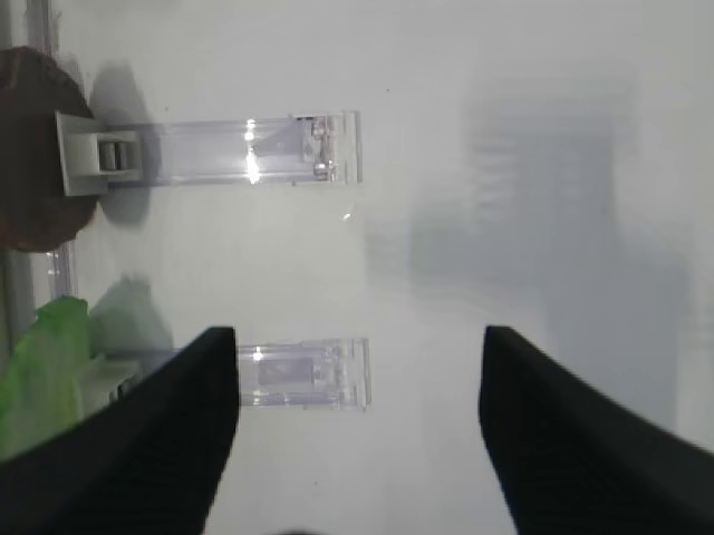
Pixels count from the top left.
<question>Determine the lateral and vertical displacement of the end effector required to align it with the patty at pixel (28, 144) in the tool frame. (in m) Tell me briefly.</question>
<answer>Move 0.140 metres to the left and 0.024 metres up.</answer>
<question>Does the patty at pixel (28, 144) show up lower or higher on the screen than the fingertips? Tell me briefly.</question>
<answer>In the shot, the patty at pixel (28, 144) appears higher than the fingertips.</answer>
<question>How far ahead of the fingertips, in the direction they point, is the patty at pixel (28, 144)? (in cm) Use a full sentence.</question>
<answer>Depth-wise, along the approach, the patty at pixel (28, 144) lies in front of the fingers by 13.0 centimetres.</answer>
